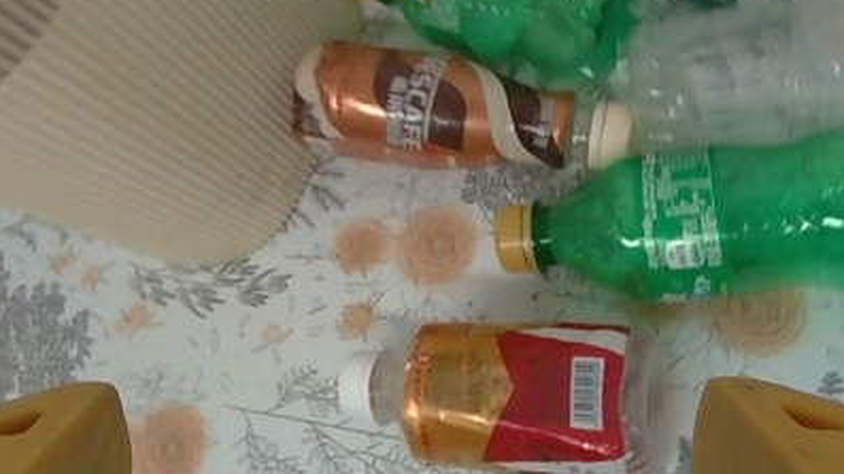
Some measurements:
Prompt: Which direction, left or right, should a viewer glance to move from the cap @ (515,247) over to the green bottle @ (717,222) in this picture?
A) right
B) left
Response: A)

Prompt: In this photo, which edge of the green bottle @ (717,222) faces toward the cap @ (515,247): left or right?
A) left
B) right
Response: A)

